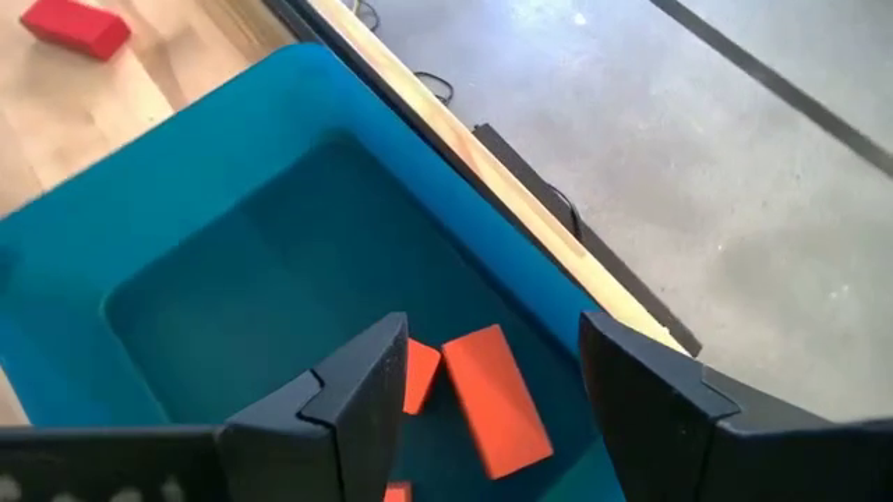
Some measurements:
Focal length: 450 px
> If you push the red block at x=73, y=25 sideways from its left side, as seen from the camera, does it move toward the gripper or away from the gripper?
toward the gripper
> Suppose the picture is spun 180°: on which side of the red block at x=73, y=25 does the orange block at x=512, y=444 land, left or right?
left
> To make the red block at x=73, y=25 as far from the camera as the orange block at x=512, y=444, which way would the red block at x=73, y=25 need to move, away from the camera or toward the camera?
toward the camera
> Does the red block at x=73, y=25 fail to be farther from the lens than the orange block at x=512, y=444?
no
